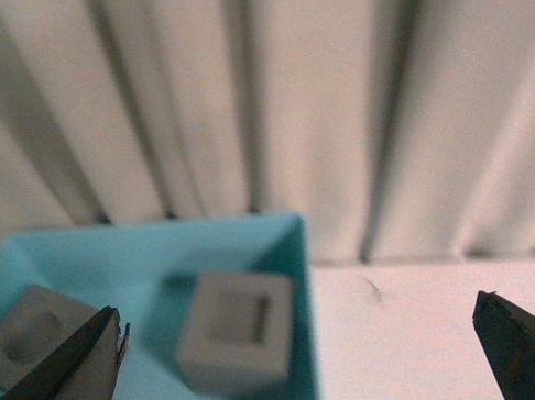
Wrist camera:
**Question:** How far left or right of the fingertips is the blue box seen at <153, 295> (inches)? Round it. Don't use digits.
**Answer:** left: four inches

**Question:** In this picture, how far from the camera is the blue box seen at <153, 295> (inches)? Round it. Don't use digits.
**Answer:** nineteen inches

